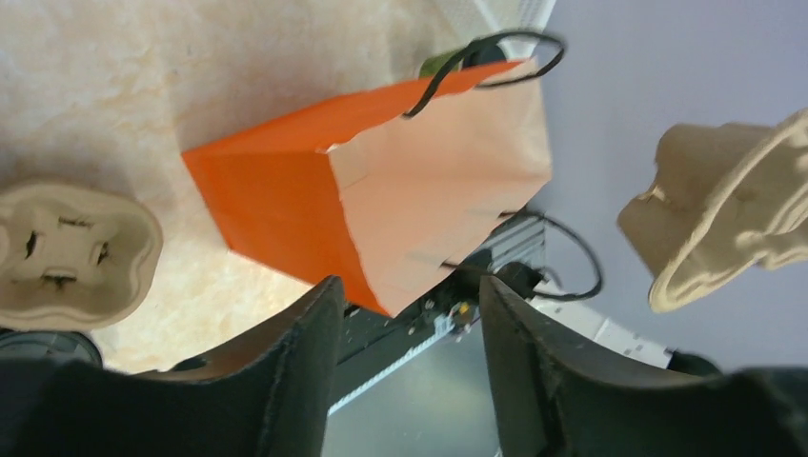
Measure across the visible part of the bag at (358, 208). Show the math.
Real span ~ 31.4 cm
Opposite edges: (239, 252), (546, 140)
Apparent span = sqrt((546 - 239)**2 + (252 - 140)**2) = 327 px
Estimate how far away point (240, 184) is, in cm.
32.9
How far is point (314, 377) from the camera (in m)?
0.105
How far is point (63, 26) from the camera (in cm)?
32.7
